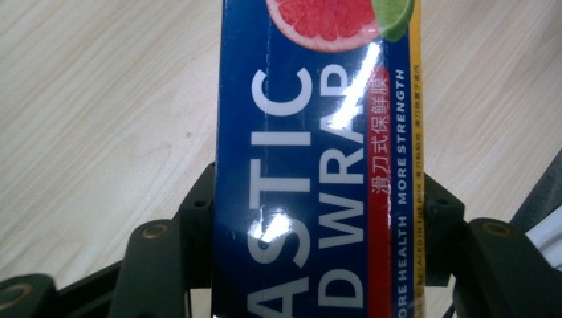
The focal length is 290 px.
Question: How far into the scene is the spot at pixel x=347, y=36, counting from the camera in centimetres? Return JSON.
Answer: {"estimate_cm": 5.8}

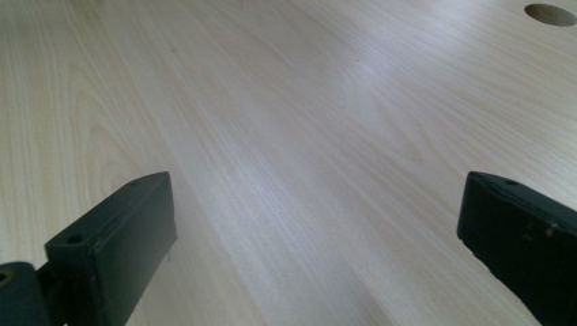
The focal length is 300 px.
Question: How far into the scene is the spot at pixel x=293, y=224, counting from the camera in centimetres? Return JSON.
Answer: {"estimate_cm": 16.3}

